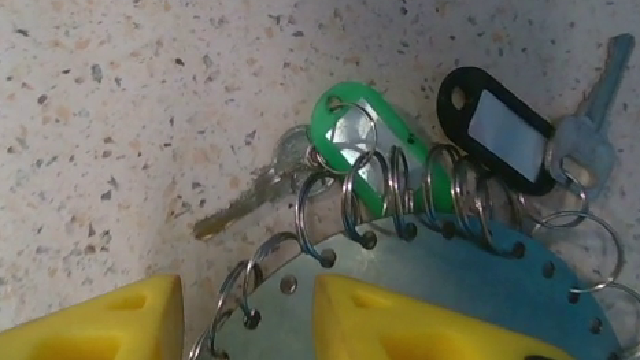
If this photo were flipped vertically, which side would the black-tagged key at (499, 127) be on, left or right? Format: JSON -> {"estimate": "right"}
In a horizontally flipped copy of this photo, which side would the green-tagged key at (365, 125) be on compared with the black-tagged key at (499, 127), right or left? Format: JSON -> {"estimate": "right"}
